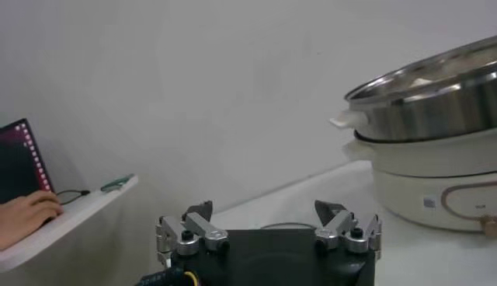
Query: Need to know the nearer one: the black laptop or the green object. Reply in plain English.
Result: Between the black laptop and the green object, the one more in the foreground is the green object.
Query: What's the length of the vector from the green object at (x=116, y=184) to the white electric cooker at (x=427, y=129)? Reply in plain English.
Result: Measured in 3D, the distance from the green object at (x=116, y=184) to the white electric cooker at (x=427, y=129) is 62.3 cm.
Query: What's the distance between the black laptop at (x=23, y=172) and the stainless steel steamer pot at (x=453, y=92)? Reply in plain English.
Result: The distance from the black laptop at (x=23, y=172) to the stainless steel steamer pot at (x=453, y=92) is 99.5 cm.
